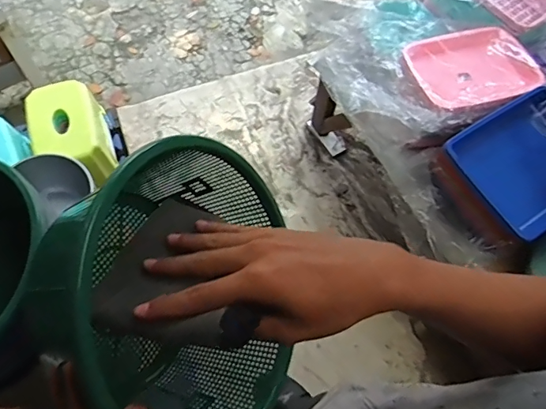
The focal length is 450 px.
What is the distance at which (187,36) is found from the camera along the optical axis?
6.166 ft

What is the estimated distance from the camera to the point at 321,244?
34.9 cm

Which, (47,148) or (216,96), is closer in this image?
(47,148)

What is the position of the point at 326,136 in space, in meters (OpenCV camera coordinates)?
(0.198, -0.259, 1.723)

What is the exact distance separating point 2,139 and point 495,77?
3.897ft

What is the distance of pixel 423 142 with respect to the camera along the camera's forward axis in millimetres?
1229

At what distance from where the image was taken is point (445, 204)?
3.740ft

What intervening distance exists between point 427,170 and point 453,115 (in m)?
0.164

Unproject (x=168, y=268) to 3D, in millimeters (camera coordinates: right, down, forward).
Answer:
(-85, 51, 366)

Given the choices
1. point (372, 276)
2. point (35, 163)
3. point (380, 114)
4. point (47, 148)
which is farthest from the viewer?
point (380, 114)

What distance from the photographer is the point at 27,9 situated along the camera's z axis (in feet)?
6.024

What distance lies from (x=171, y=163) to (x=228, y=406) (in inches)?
9.50

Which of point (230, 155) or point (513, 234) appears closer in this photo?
point (230, 155)

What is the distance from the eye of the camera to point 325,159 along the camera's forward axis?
5.610 ft

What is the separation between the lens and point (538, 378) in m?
0.354

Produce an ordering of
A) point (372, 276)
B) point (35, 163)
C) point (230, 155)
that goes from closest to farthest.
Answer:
point (372, 276), point (230, 155), point (35, 163)

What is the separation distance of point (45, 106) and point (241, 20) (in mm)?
1173

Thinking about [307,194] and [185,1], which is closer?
[307,194]

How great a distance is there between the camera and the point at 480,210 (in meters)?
1.060

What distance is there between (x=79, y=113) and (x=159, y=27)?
1.042 metres

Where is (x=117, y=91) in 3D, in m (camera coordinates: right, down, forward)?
(-0.621, -0.449, 1.732)

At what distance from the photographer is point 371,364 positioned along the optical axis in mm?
1413

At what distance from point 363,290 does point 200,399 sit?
0.212 metres
